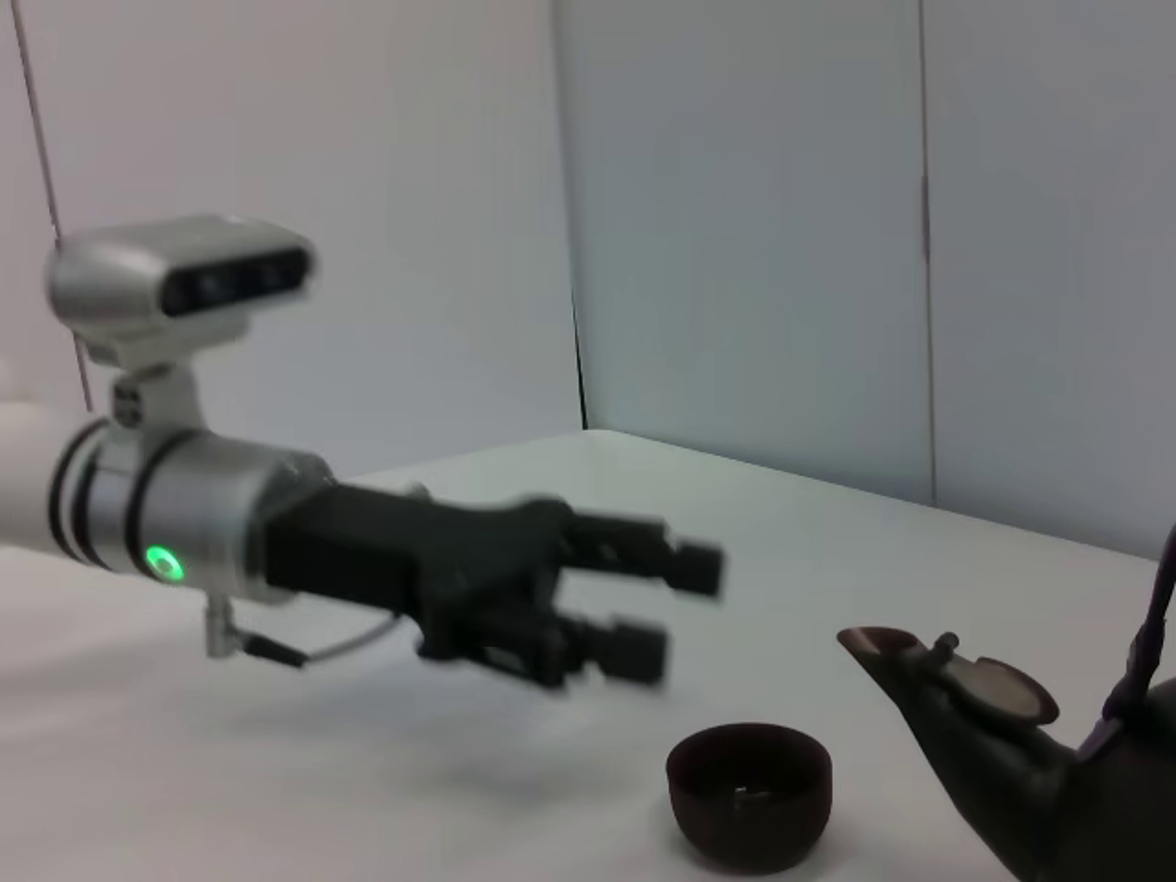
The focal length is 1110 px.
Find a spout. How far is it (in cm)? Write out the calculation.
Pixel: (1002, 770)
Edges: (930, 761), (1037, 686)
Apparent size = √((1037 - 930)² + (761 - 686)²) = 131 px
Real size ≈ 2.9 cm
Distance = focal length · real size / apparent size = 1110 · 2.9 / 131 = 24.6 cm
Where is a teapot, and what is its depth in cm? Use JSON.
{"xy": [1088, 813], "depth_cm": 22.8}
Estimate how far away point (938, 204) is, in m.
0.658
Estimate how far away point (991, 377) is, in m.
0.653
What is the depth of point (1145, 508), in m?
0.590
